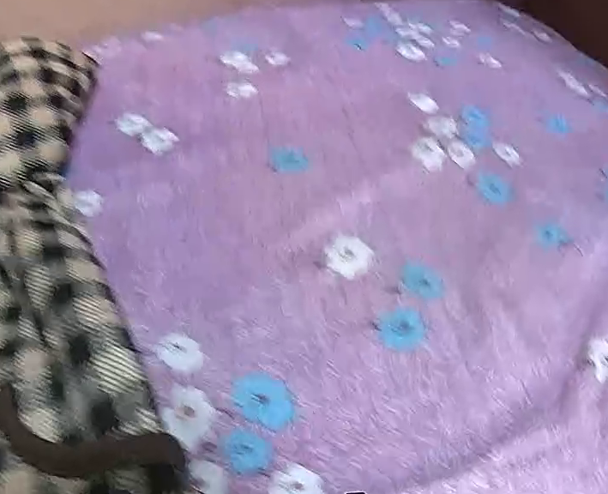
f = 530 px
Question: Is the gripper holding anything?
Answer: No gripper is clearly visible, and nothing can be seen being held.

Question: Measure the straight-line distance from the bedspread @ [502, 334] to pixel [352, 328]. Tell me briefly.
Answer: As the crow flies, the bedspread @ [502, 334] to pixel [352, 328] is 6.9 cm.

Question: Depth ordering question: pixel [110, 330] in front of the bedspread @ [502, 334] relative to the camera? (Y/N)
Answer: Y.

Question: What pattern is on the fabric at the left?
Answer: Black and beige checks

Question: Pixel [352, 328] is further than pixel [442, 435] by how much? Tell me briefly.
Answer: The camera's distance to pixel [352, 328] is greater than its distance to pixel [442, 435] by 4.1 cm.

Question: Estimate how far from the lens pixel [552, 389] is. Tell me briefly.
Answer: Looking through the camera, pixel [552, 389] is about 20.0 cm away.

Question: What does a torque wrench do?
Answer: It tightens a bolt or nut to a chosen amount of twisting force.

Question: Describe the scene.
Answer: A soft purple cover with white and blue flowers fills most of the view. A black-and-beige checked fabric lies along the left side, with a dark brown curved strip across its lower part. The image is somewhat blurry.

